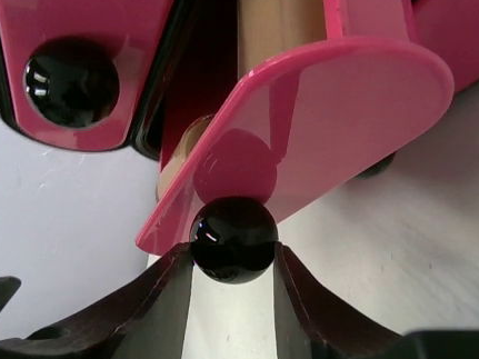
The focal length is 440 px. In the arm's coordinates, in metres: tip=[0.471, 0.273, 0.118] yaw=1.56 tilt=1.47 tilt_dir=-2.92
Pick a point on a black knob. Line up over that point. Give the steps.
Black knob: at (235, 231)
Going straight down, the gripper lands at: (440, 282)
Error right in the picture ~ 0.012 m (measured in the arm's xy plane; from this camera angle, the point appears left of the landing spot)
Error up in the picture ~ 0.002 m
Picture right, in the arm's axes = (cos(yaw), sin(yaw)) = (cos(1.56), sin(1.56)) = (0.011, 1.000)
Picture up, in the arm's axes = (-sin(yaw), cos(yaw)) = (-1.000, 0.011)
Move = error right * picture right + error up * picture up = 0.012 * (0.011, 1.000) + 0.002 * (-1.000, 0.011) = (-0.002, 0.012) m
Goal = tip + move = (0.471, 0.273) + (-0.002, 0.012) = (0.469, 0.285) m
Length of the move = sqrt((-0.002)**2 + 0.012**2) = 0.012 m
Lined up to begin with (within 0.02 m)? 0.012 < 0.02, so yes
